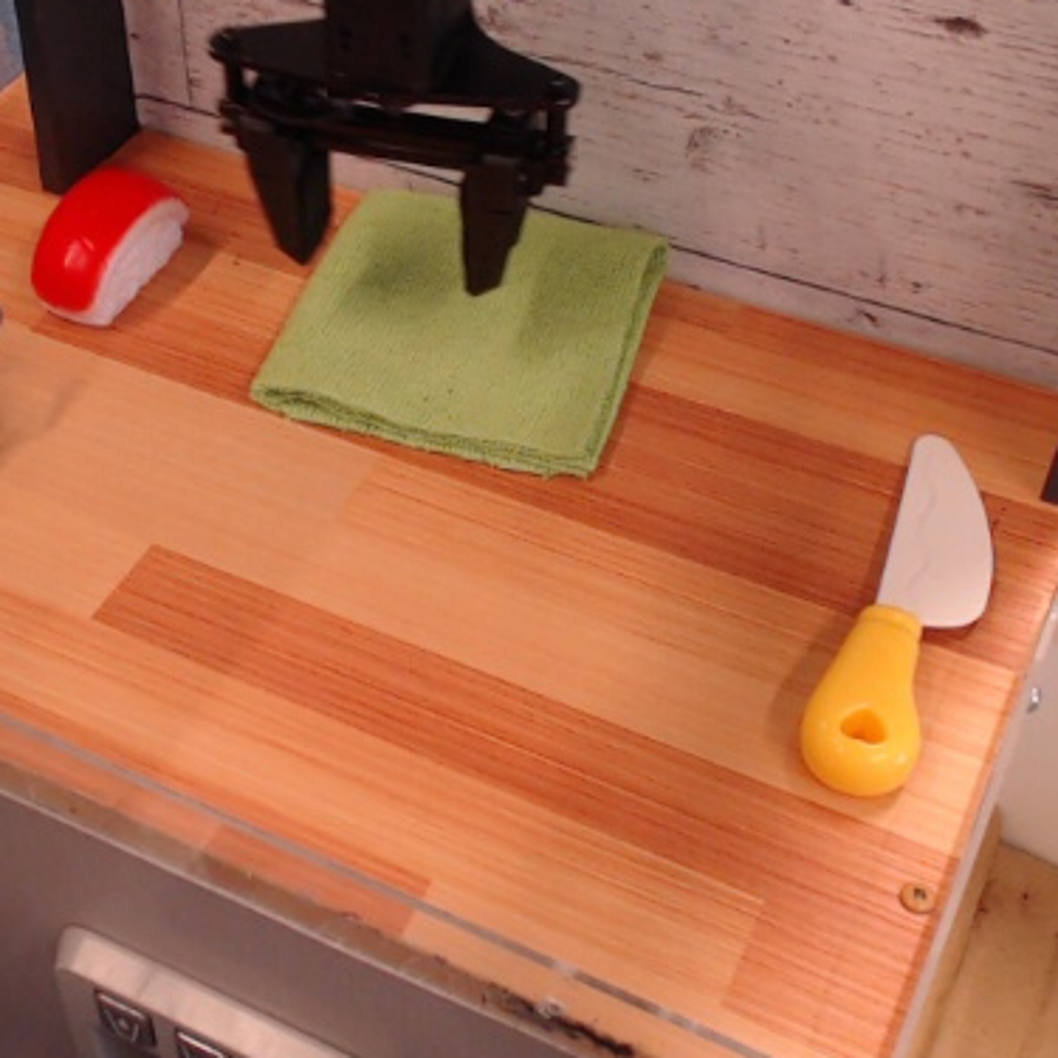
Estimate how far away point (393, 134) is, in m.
0.469
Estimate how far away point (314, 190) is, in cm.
50.4
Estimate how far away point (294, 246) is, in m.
0.501
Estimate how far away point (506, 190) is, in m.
0.459
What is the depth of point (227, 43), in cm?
46.5
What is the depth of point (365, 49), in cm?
44.2
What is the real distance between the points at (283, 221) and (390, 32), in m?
0.076
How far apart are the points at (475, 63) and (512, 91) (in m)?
0.016
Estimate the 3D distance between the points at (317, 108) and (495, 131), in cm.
5.2
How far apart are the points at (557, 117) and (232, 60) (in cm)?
9.0
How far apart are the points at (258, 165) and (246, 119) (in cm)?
1.5
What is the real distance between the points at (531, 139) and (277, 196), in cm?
7.5
